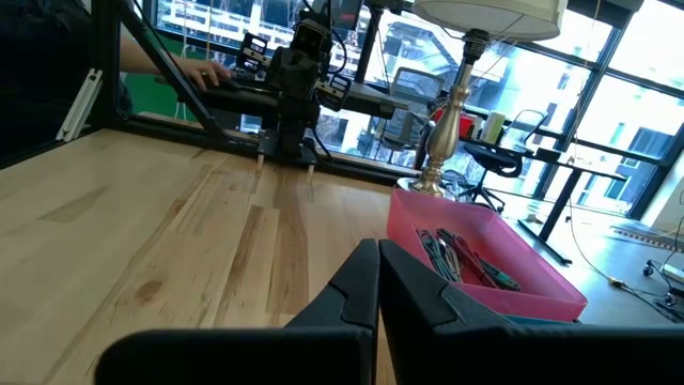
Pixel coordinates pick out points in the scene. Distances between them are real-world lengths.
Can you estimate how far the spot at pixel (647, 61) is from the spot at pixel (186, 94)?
approximately 475.8 cm
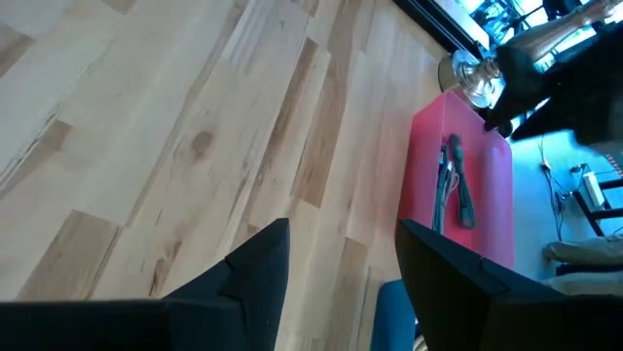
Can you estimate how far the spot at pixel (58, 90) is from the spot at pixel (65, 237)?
approximately 12.5 cm
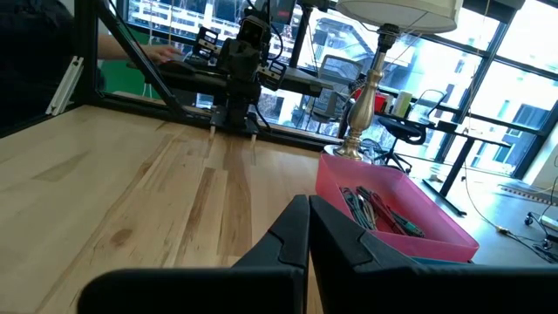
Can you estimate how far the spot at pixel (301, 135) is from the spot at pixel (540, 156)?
approximately 495.8 cm
